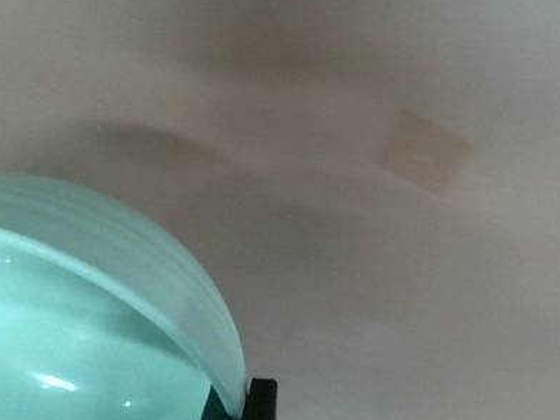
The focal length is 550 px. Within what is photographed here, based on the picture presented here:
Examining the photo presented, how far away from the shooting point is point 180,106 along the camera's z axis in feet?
0.699

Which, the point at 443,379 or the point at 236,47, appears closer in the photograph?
the point at 236,47

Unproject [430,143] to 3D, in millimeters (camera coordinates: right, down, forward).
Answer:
(55, -24, 203)

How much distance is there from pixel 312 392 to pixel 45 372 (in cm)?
12.6

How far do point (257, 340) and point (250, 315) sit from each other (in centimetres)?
1.5

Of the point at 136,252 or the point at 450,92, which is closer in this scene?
the point at 136,252

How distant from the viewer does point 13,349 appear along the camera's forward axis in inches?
7.45

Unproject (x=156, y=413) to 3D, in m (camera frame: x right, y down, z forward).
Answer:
(-0.044, 0.072, 0.196)

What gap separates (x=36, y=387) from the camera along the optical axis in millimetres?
193

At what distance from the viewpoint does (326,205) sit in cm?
22.1

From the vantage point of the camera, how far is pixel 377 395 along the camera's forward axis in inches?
10.28

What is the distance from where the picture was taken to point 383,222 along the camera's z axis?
0.722 feet

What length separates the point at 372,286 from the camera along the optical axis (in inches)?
9.23

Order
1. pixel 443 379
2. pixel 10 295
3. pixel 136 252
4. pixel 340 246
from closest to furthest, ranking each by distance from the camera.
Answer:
pixel 136 252 → pixel 10 295 → pixel 340 246 → pixel 443 379

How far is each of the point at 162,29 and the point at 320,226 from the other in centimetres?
9.7

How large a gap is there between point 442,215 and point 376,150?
0.121 ft

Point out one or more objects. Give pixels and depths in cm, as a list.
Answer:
- green bowl (10, 337): 18.8 cm

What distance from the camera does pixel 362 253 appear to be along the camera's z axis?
0.748 feet
